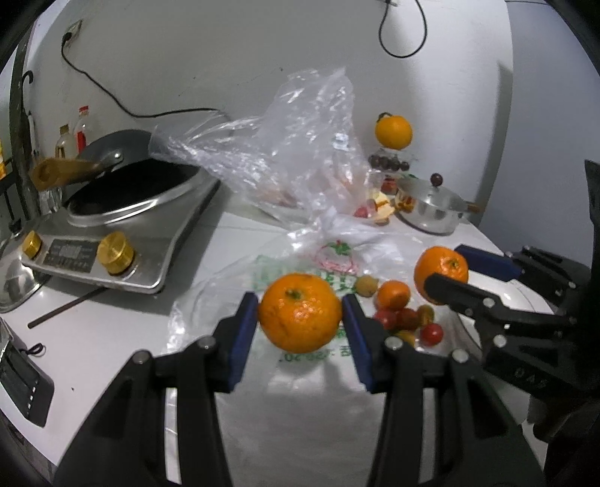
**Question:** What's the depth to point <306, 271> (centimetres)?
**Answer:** 27.7 centimetres

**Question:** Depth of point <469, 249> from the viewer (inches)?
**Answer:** 5.4 inches

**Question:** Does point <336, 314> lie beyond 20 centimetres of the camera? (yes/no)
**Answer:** no

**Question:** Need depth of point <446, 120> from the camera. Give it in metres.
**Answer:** 0.559 metres

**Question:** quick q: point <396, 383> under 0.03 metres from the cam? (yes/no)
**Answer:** no

